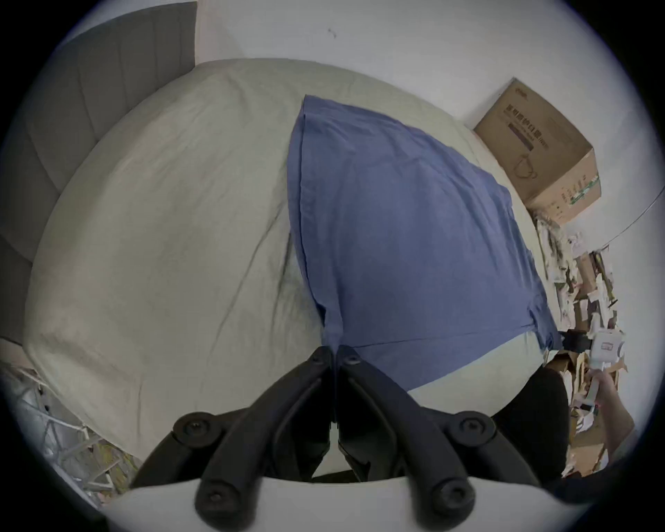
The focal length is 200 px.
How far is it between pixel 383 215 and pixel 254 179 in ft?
0.553

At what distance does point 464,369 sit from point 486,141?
1.207 metres

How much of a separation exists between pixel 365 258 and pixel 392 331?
8.4 cm

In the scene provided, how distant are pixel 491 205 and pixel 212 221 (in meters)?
0.555

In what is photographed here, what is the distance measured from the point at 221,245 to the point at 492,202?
57.2 cm

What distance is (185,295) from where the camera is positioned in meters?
0.144

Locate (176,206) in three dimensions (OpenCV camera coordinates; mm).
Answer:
(-175, -68, 170)

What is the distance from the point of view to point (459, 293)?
23.9 centimetres

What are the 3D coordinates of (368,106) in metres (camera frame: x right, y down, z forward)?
(0.090, -0.414, 0.391)

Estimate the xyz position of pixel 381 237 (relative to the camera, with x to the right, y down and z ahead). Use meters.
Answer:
(0.058, -0.035, 0.230)

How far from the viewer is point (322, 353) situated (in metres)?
0.097

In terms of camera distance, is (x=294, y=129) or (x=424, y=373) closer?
(x=424, y=373)

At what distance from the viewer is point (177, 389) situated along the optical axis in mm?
111

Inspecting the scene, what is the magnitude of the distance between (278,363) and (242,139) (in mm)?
295

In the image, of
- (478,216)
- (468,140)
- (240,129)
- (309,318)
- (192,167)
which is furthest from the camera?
(468,140)

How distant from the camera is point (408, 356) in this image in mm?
189

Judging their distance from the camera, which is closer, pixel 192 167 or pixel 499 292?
pixel 192 167

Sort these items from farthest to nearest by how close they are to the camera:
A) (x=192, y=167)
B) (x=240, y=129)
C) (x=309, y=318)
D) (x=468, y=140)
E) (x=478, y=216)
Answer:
(x=468, y=140) → (x=478, y=216) → (x=240, y=129) → (x=192, y=167) → (x=309, y=318)

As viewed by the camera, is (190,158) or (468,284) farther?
(468,284)

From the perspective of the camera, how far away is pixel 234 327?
147 millimetres

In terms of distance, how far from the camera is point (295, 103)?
0.311 meters

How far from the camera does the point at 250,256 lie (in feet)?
0.572

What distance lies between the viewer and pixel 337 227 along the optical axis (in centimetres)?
21.8
